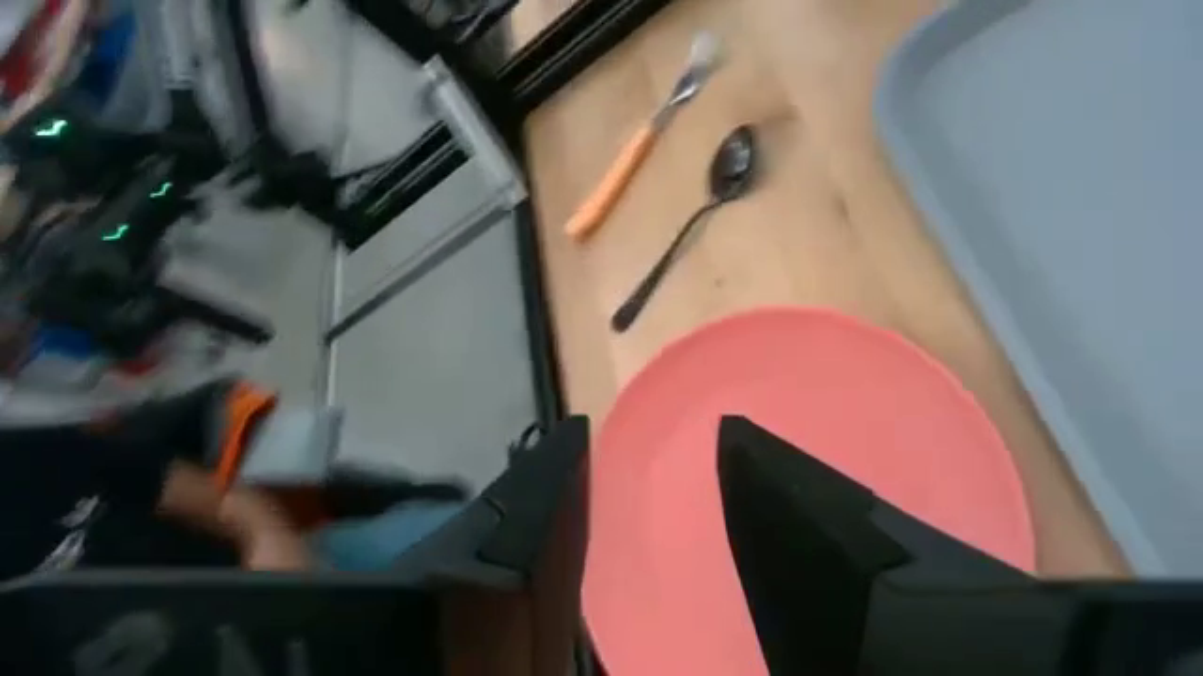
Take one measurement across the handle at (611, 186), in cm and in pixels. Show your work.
Real size ≈ 11.0 cm
Edges: (574, 236), (654, 130)
Size in pixels = √((654 - 574)² + (236 - 130)²) = 133 px
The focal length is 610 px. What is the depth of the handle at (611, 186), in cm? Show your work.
Depth = focal length · real size / size in pixels = 610 · 11.0 / 133 = 50.5 cm
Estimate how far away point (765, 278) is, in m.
0.401
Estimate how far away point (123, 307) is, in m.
0.559
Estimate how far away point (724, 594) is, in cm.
34.6
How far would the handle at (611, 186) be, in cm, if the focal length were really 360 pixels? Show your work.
Depth = focal length · real size / size in pixels = 360 · 11.0 / 133 = 29.8 cm
